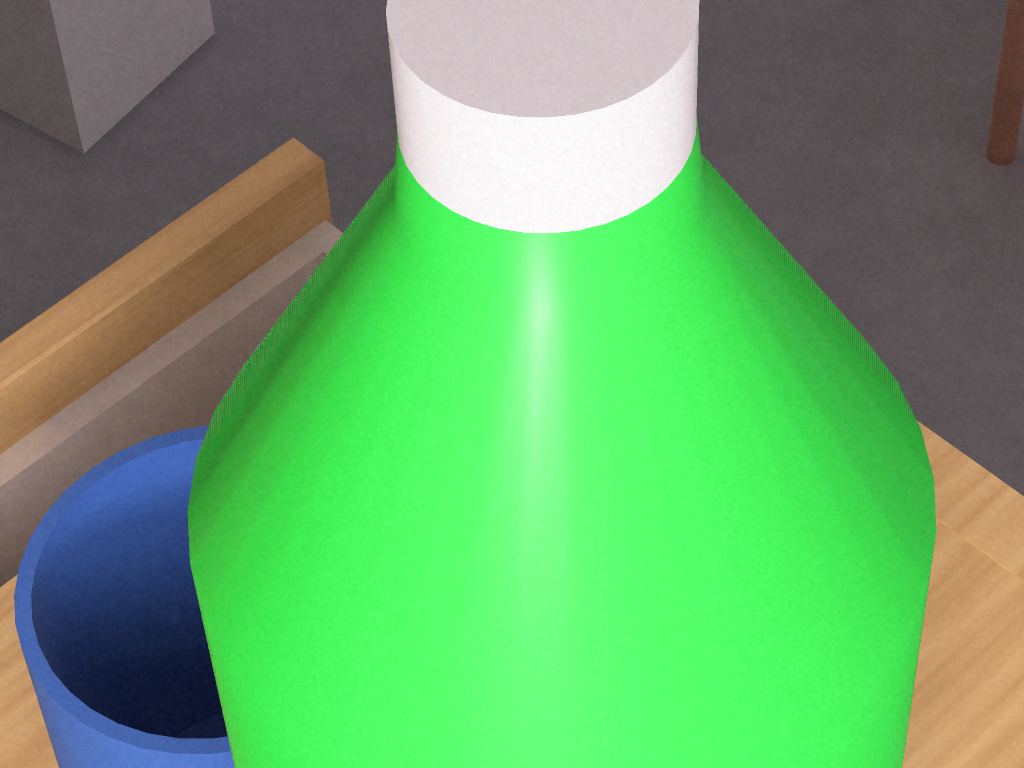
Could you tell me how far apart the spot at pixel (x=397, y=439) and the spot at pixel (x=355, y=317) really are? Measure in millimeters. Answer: 14 mm
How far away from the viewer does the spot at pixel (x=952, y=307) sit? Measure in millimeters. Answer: 2526 mm
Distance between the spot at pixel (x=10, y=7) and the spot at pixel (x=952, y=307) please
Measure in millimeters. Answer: 919 mm
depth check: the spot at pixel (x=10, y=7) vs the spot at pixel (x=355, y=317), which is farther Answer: The spot at pixel (x=10, y=7)
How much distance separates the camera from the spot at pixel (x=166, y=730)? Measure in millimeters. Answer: 569 mm
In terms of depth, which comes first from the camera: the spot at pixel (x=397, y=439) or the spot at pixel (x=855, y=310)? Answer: The spot at pixel (x=397, y=439)
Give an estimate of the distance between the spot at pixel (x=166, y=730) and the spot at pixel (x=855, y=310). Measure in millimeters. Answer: 2001 mm
